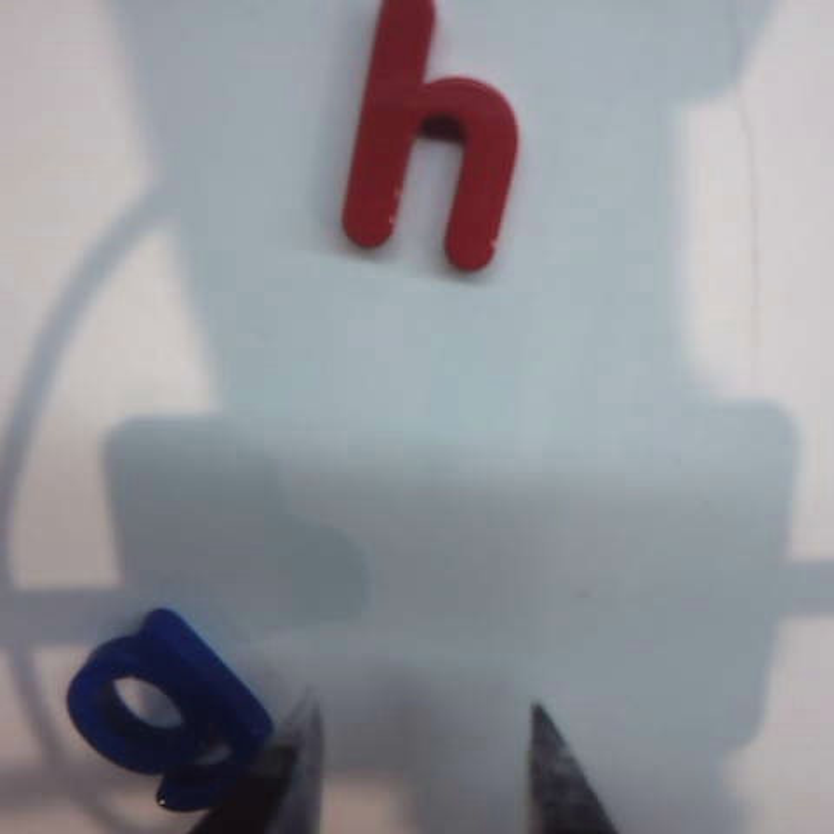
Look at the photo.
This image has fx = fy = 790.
Does the dark red magnet at pixel (469, 112) lie closer than 10 cm to the tips of the claw?
Answer:
yes
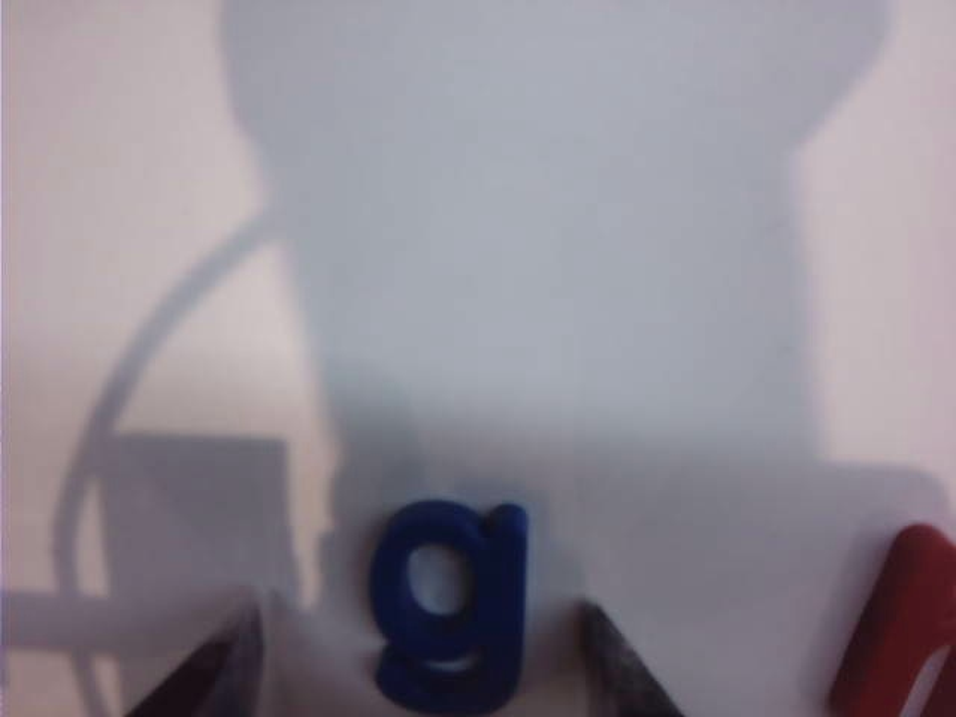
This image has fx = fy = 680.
Does the dark red magnet lie closer than 20 cm to the tips of the claw?
Answer:
yes
